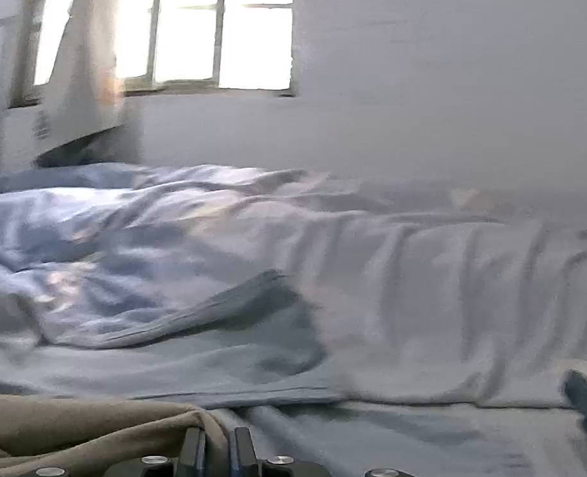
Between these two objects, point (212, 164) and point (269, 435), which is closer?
point (269, 435)

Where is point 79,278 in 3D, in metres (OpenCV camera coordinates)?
(-0.355, 0.059, 0.740)

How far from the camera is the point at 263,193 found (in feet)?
3.46

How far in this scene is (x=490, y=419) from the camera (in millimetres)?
469

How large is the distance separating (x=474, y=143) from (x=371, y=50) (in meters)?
0.37

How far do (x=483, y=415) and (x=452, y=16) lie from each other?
116.9 cm

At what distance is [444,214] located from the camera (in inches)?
38.06

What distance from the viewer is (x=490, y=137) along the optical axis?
1246mm

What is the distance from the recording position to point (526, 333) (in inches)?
26.50

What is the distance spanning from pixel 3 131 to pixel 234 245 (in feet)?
3.52

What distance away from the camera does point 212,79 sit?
1.41 meters

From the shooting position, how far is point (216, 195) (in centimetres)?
93.0

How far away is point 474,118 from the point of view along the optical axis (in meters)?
1.25

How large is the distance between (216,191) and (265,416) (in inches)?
25.42

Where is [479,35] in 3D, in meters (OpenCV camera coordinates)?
(0.553, -0.605, 1.240)

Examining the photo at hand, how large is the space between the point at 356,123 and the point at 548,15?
0.75 m

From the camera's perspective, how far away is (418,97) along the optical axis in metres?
1.26

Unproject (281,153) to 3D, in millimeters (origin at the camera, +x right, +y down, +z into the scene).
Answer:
(-27, -232, 1294)

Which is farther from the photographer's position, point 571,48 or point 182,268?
point 571,48

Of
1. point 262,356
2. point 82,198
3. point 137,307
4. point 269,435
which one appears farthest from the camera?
point 82,198

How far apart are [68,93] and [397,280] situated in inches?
39.75

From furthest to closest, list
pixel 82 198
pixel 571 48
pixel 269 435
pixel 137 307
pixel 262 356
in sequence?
pixel 571 48, pixel 82 198, pixel 137 307, pixel 262 356, pixel 269 435

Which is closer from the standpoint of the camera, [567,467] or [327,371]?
[567,467]
